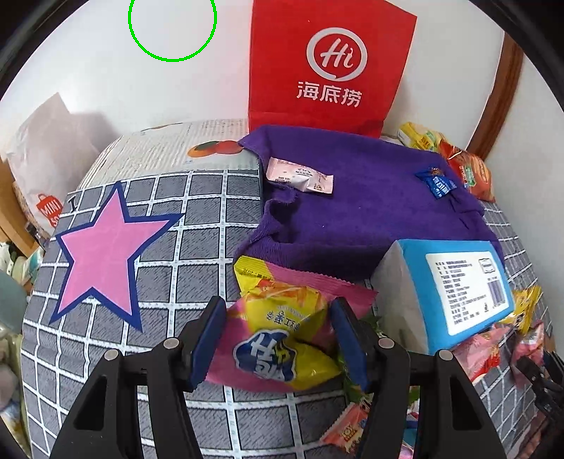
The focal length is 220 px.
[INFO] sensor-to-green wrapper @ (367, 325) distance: 0.085 m.
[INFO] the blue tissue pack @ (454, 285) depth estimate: 0.118 m.
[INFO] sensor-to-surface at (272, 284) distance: 0.122 m.
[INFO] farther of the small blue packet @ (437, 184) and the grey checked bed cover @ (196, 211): The small blue packet.
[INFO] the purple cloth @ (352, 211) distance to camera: 0.227 m.
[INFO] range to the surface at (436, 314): 0.107 m.
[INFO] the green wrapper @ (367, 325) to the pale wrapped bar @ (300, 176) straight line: 0.173 m.
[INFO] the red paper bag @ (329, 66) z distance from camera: 0.209 m.
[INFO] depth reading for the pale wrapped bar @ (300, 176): 0.220 m.
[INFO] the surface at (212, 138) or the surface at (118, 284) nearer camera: The surface at (118, 284).
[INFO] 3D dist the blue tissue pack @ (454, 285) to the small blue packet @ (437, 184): 0.233 m.
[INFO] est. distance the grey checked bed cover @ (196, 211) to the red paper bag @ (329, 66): 0.252 m.
